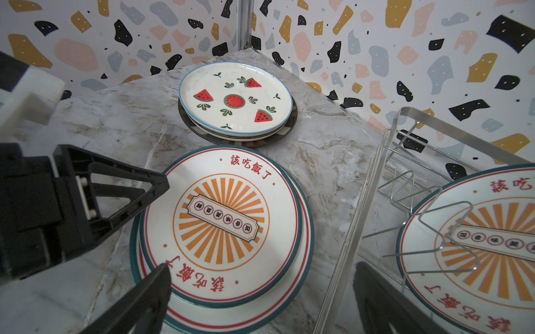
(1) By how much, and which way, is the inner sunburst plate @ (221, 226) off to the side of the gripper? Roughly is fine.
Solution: That's 2 inches left.
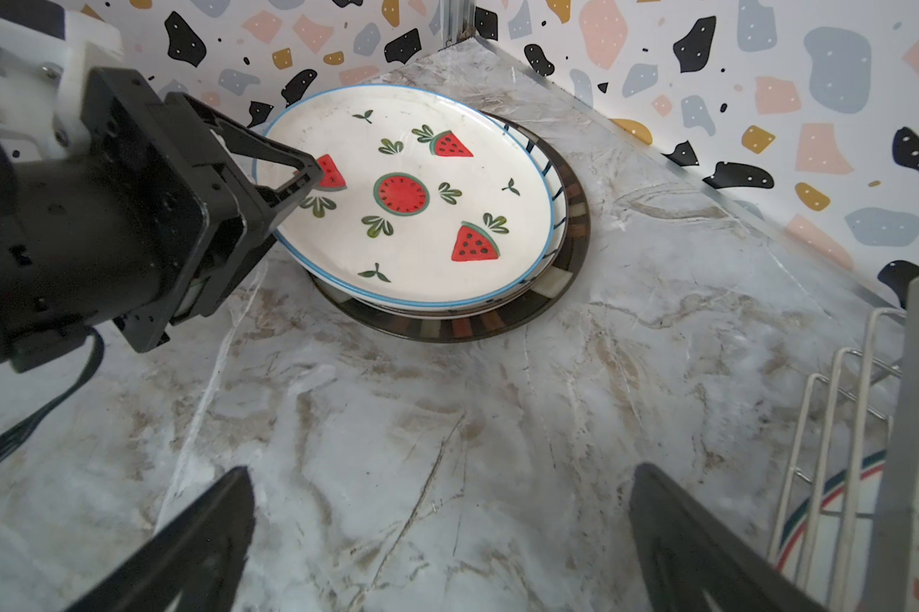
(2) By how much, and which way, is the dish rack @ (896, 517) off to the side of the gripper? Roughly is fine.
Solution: That's 5 inches right.
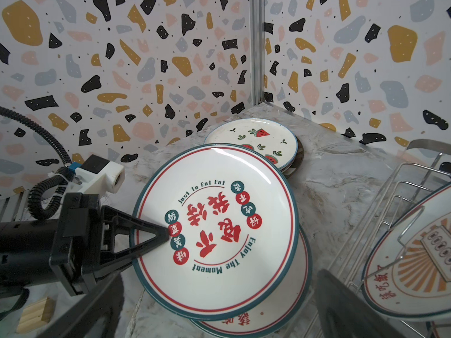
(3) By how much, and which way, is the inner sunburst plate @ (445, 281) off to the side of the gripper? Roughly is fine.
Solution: That's 7 inches right.
